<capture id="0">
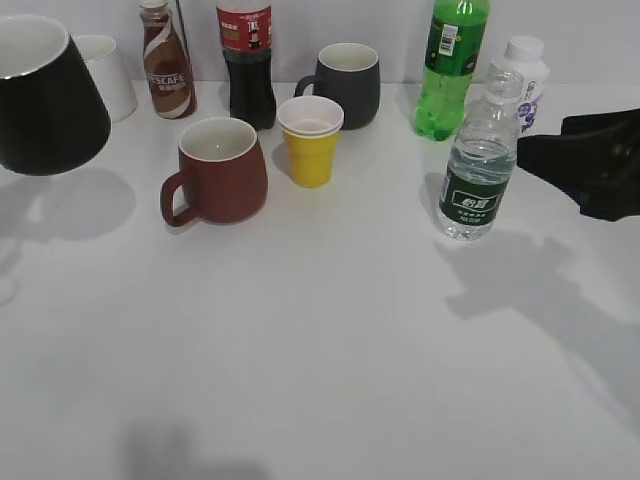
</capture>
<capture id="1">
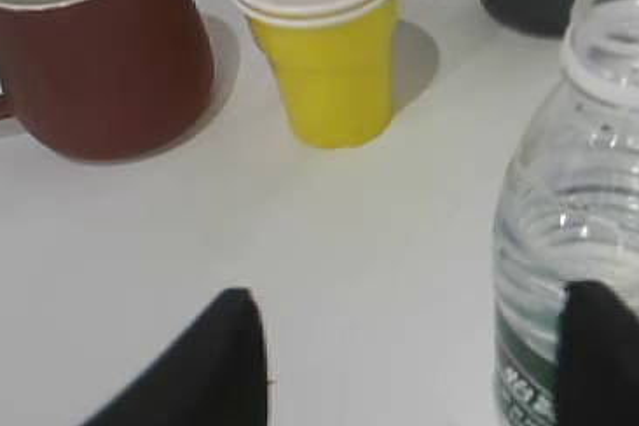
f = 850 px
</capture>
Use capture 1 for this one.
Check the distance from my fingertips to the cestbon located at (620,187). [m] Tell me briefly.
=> Estimated at 0.083 m.
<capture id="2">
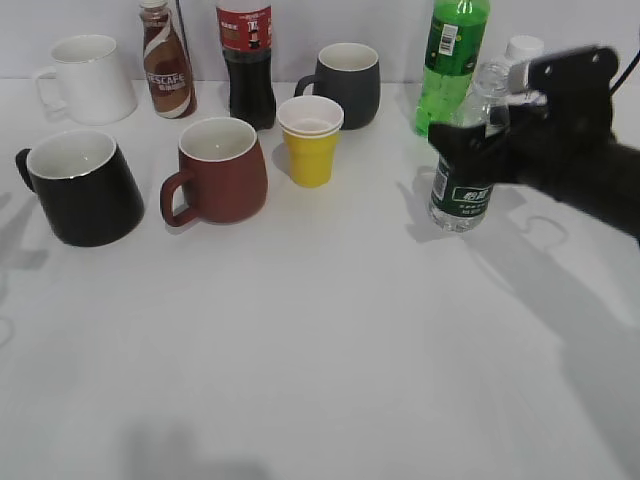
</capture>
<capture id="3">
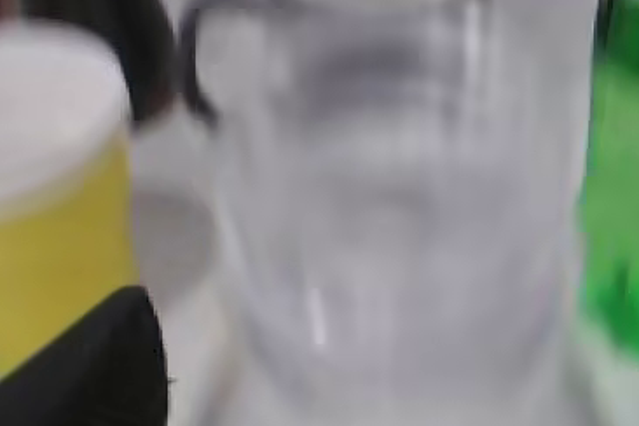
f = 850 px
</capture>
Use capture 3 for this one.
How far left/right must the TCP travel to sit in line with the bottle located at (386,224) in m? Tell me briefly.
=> Close to 0.007 m left.
